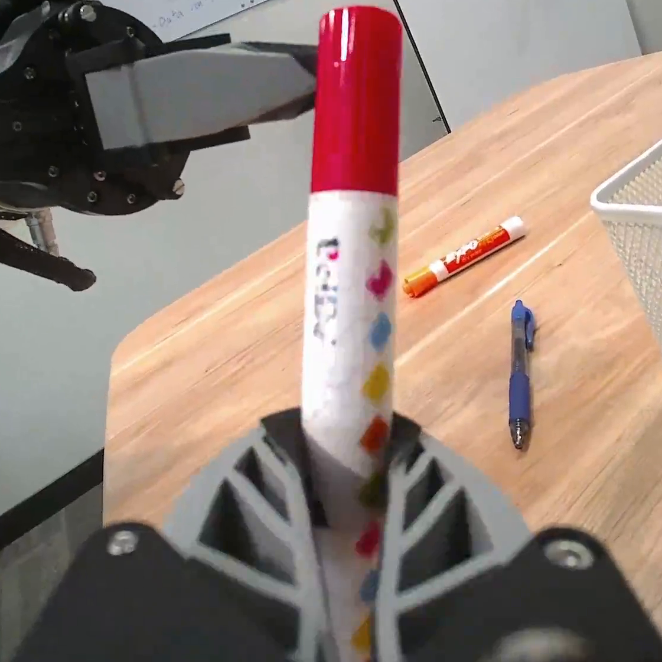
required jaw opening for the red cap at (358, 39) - 0.6 in
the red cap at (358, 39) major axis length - 1.3 in
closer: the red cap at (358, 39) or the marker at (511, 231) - The red cap
